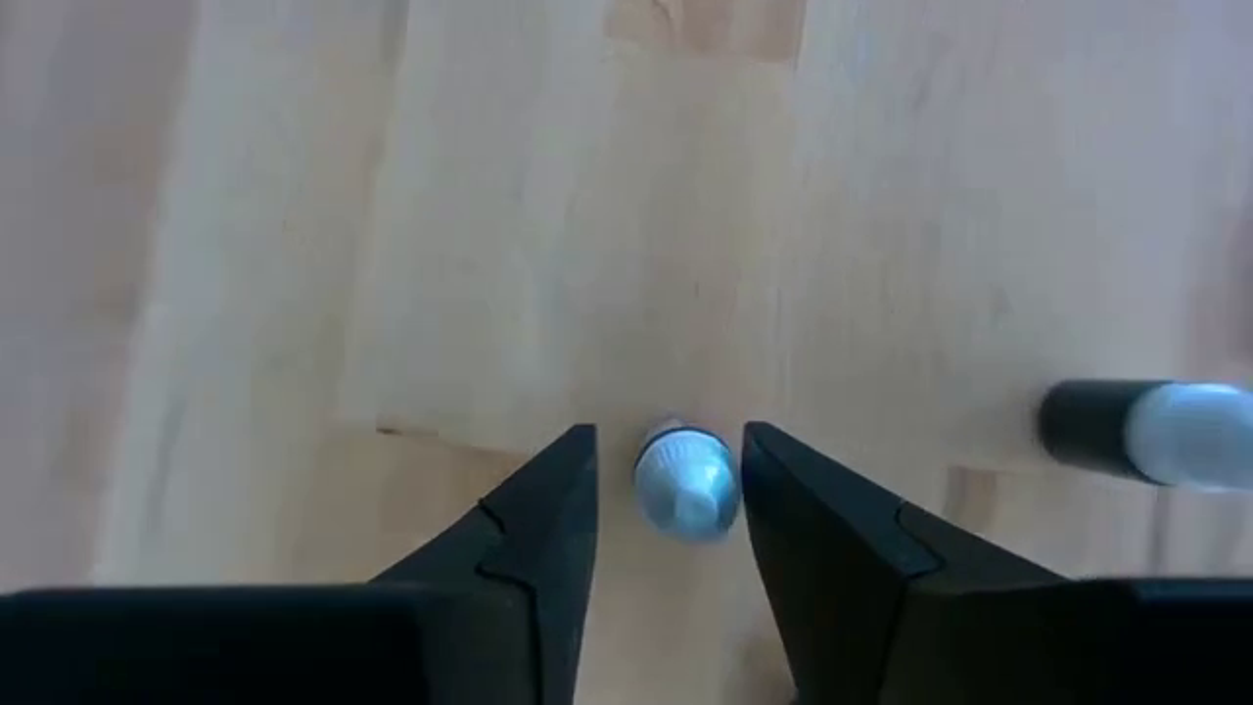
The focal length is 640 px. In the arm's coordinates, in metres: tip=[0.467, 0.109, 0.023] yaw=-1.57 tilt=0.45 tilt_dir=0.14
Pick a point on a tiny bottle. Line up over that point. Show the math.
Tiny bottle: at (688, 478)
Where the gripper would land: (682, 458)
Offset right in the picture ≈ 0.001 m
Offset up in the picture ≈ -0.002 m
Picture right, in the arm's axes = (cos(yaw), sin(yaw)) = (cos(-1.57), sin(-1.57)) = (0.001, -1.000)
Picture up, in the arm's axes = (-sin(yaw), cos(yaw)) = (1.000, 0.001)
Move = offset right * picture right + offset up * picture up = 0.001 * (0.001, -1.000) + (-0.002) * (1.000, 0.001) = (-0.002, -0.001) m
Target = tip + move = (0.467, 0.109) + (-0.002, -0.001) = (0.465, 0.108) m
Length of the move = sqrt((-0.002)^2 + (-0.001)^2) = 0.002 m
Lined up before moving (within 0.02 m)? 0.002 < 0.02, so yes
